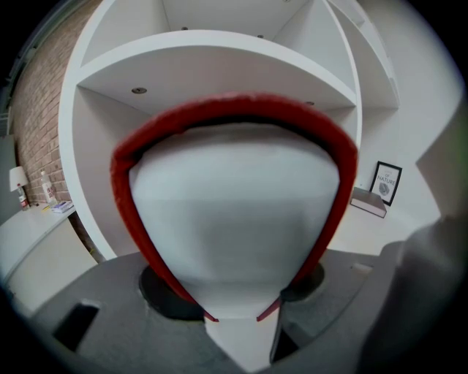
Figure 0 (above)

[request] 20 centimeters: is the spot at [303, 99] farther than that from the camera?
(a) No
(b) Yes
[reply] (b)
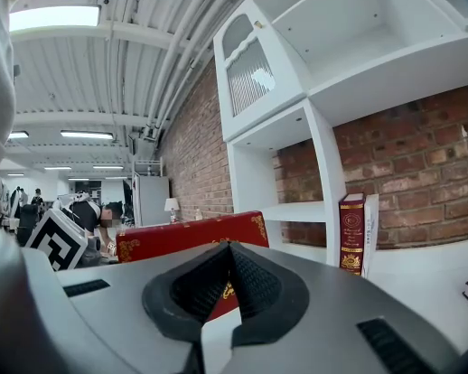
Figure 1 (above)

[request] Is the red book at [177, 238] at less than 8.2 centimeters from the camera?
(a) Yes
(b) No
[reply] (b)
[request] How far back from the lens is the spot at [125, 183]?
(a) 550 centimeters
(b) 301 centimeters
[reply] (b)
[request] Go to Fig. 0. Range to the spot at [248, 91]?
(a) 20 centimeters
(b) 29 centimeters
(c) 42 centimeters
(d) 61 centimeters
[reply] (b)
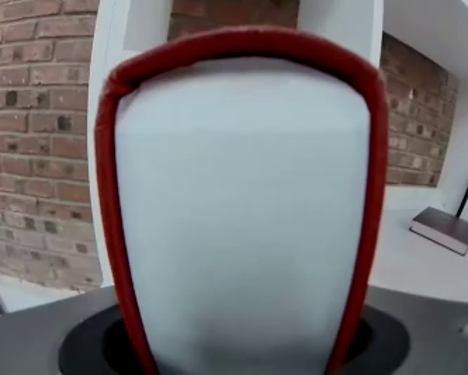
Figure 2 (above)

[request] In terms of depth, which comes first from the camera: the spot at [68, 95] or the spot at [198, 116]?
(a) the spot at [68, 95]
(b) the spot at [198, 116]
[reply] (b)
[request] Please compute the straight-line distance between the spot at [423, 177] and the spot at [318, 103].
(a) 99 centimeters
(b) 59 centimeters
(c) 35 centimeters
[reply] (a)
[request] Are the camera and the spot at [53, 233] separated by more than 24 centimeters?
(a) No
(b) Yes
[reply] (b)
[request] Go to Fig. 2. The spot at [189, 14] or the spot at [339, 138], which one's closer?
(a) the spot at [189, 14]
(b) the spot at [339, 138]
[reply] (b)
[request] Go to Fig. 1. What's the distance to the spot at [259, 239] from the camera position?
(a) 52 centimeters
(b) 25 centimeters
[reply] (b)
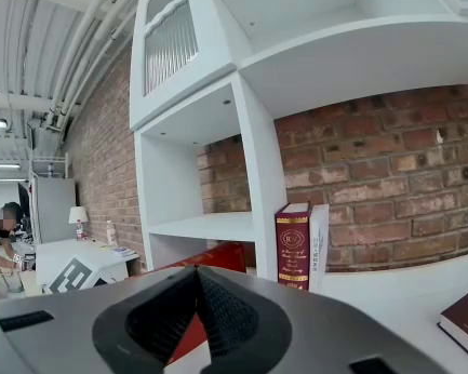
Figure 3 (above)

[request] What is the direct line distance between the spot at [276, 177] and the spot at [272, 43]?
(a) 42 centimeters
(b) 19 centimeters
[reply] (a)
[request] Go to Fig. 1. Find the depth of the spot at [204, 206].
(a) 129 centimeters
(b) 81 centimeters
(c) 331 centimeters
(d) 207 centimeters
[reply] (a)
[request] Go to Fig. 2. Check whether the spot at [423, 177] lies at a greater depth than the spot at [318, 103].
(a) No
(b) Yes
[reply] (b)
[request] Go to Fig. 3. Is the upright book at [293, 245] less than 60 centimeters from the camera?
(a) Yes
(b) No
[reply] (a)
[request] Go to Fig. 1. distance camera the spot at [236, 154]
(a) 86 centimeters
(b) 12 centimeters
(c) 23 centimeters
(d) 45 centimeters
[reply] (d)
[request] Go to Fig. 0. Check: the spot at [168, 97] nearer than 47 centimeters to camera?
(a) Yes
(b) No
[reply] (a)
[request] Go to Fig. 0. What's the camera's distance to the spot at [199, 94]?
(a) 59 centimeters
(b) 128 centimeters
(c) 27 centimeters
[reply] (c)
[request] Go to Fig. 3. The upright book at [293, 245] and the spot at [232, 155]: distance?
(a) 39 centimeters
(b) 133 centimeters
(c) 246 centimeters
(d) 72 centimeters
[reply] (a)
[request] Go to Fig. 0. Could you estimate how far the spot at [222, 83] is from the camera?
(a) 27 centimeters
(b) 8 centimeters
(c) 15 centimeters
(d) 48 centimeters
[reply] (a)
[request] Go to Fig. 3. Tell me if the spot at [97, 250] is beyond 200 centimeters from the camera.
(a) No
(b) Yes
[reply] (a)
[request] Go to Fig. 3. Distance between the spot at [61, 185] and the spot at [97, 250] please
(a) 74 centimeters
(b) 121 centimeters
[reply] (b)
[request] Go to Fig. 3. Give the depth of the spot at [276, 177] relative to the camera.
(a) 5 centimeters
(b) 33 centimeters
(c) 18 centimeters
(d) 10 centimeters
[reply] (b)
